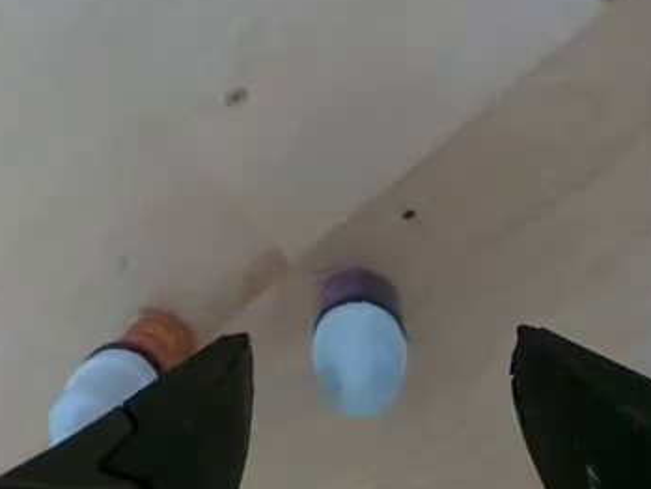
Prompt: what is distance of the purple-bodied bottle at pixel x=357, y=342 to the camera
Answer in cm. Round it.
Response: 12 cm

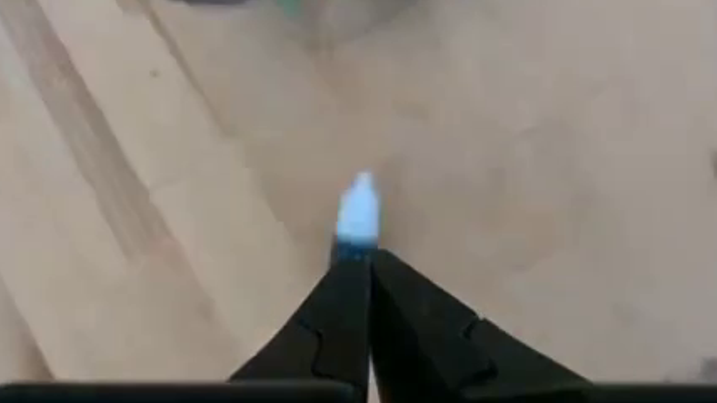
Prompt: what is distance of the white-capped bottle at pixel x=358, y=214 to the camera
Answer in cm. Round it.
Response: 21 cm

